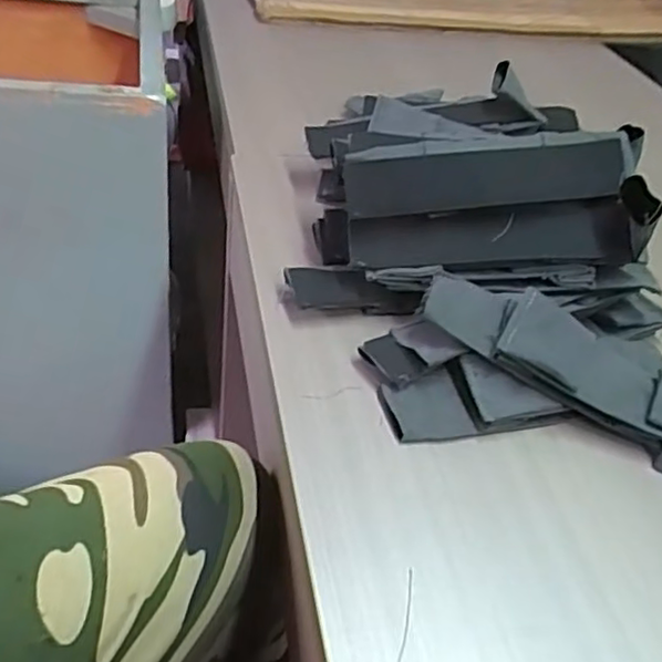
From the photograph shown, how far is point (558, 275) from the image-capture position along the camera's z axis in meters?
0.463

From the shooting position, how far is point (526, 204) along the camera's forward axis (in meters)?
0.461

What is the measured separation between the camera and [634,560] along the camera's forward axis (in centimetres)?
36.6

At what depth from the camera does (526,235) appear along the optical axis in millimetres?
461

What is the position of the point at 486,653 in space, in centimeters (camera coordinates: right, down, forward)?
(7.0, 14.6, 31.8)

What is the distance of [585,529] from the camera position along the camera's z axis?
375mm

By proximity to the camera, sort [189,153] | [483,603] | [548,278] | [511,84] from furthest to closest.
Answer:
[189,153] > [511,84] > [548,278] > [483,603]

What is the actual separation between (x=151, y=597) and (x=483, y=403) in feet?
0.696

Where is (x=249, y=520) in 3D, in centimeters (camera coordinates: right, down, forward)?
(-4.8, 11.2, 41.4)

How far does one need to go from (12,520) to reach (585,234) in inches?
15.05

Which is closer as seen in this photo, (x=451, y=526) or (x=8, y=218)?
(x=451, y=526)

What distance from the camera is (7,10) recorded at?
39.04 inches

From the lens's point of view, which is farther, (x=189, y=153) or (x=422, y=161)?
(x=189, y=153)

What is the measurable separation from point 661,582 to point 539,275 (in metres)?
0.199

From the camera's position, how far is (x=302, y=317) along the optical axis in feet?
1.560

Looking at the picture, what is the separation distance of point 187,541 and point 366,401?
13.1 cm

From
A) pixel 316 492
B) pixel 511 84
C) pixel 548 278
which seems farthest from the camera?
pixel 511 84

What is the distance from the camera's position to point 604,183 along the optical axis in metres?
0.460

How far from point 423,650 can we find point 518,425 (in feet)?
0.500

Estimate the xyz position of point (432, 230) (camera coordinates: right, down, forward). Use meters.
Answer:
(0.067, -0.067, 0.468)

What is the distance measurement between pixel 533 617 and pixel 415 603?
0.186ft

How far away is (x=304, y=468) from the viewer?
38.8 cm

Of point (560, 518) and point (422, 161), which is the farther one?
point (422, 161)
